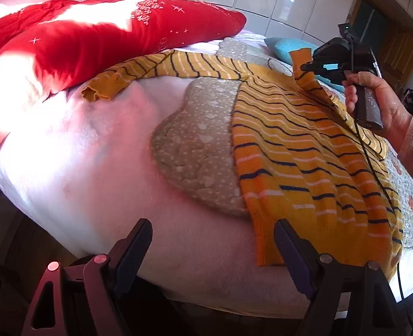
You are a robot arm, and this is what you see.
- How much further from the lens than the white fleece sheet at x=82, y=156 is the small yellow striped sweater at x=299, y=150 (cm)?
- ~5.9 centimetres
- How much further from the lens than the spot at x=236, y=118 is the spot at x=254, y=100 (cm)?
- ~5.9 centimetres
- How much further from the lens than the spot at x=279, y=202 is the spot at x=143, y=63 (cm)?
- ~16.2 centimetres
